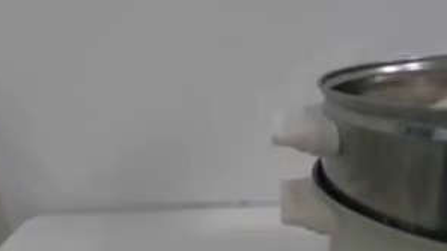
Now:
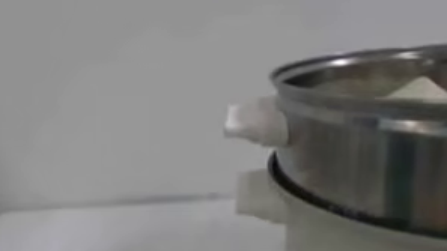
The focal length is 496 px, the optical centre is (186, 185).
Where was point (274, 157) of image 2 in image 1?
[319, 165]
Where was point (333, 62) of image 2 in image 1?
[382, 68]
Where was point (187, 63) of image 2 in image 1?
[222, 69]
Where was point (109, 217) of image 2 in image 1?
[140, 222]
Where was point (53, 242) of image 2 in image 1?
[85, 247]
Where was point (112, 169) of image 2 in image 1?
[143, 174]
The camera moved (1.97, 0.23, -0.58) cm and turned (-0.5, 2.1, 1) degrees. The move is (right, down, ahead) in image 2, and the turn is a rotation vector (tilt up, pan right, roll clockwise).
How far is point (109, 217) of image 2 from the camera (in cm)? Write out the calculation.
In image 1: (140, 222)
Lens distortion: small
Without the rotation = (140, 222) rotated by (0.5, -2.1, -1) degrees = (122, 219)
Disparity in x = 122 − 109 = 13 px
Pixels from centre = 122 − 186 = -64 px
Depth = (focal length × move right − pixels from centre × move ahead) / disparity = (496 × 1.97 − (-64) × (-0.58)) / 13 = (977.12 − 37.12) / 13 = 940 / 13 = 72.3 cm
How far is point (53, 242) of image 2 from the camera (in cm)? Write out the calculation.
In image 1: (85, 247)
Lens distortion: small
Without the rotation = (85, 247) rotated by (0.5, -2.1, -1) degrees = (67, 245)
Disparity in x = 67 − 53 = 14 px
Pixels from centre = 67 − 186 = -119 px
Depth = (focal length × move right − pixels from centre × move ahead) / disparity = (496 × 1.97 − (-119) × (-0.58)) / 14 = (977.12 − 69.02) / 14 = 908.1 / 14 = 64.9 cm
